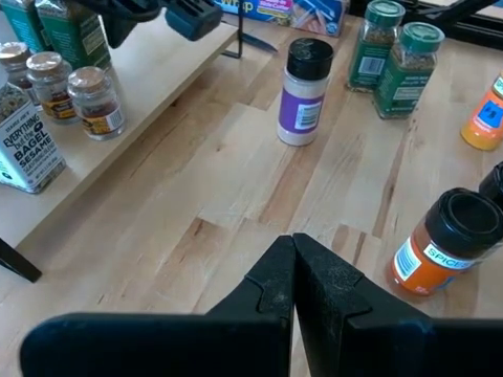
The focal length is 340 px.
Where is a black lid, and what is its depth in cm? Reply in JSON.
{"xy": [311, 51], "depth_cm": 33.1}
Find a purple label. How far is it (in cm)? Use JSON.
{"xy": [300, 110], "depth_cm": 36.4}
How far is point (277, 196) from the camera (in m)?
0.358
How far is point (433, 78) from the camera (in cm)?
51.2
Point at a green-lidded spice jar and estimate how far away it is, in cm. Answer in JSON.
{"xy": [412, 59], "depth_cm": 37.9}
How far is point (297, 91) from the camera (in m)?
0.348
